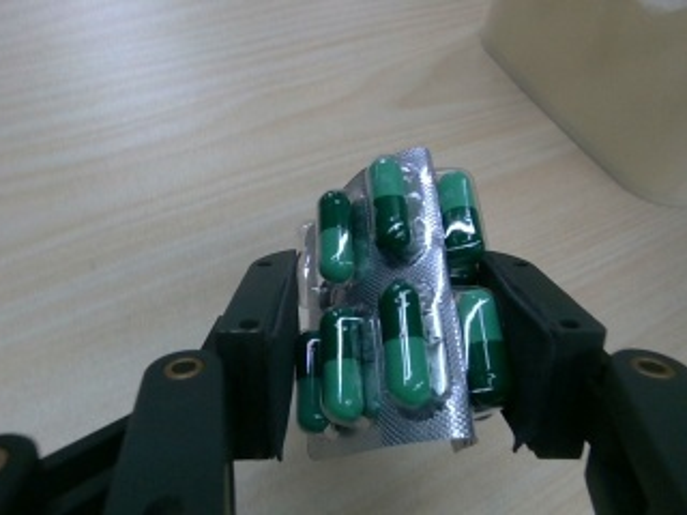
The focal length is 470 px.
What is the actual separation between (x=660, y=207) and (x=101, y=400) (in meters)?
0.228

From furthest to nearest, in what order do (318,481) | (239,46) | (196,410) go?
1. (239,46)
2. (318,481)
3. (196,410)

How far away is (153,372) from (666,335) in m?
0.177

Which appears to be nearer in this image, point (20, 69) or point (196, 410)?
point (196, 410)

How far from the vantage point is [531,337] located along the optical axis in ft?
0.253

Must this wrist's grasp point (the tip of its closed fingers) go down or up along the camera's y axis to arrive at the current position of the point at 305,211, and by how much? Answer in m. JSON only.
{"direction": "up", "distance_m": 0.024}

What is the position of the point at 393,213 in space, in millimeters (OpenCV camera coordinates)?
(10, -9, 92)

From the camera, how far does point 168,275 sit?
0.157 m

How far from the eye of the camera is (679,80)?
165 millimetres

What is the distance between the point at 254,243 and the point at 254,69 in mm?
96

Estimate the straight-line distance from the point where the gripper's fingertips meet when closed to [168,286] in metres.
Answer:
0.083

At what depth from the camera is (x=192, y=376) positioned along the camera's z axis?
6.8 centimetres

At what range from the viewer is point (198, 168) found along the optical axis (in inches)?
7.18

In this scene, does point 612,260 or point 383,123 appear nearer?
point 612,260

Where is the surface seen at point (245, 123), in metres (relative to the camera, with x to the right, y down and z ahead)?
(-0.042, -0.057, 0.198)

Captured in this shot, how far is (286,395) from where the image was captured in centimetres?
8.5

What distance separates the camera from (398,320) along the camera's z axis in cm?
8.3

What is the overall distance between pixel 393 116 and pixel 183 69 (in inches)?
3.86

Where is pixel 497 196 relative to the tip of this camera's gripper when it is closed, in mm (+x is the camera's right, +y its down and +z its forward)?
(52, -32, 80)

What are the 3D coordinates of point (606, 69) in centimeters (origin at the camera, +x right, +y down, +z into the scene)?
(10.8, -7.7, 18.7)

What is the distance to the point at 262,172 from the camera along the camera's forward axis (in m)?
0.185

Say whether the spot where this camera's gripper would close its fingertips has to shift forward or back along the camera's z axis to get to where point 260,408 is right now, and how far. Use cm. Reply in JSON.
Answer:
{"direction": "back", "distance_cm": 3.7}

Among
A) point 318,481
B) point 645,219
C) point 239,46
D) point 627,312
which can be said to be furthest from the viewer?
point 239,46

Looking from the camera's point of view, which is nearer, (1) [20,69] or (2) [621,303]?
(2) [621,303]

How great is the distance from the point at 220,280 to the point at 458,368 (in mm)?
100

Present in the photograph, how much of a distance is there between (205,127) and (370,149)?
7.0 cm

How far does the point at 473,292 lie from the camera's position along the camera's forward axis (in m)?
0.089
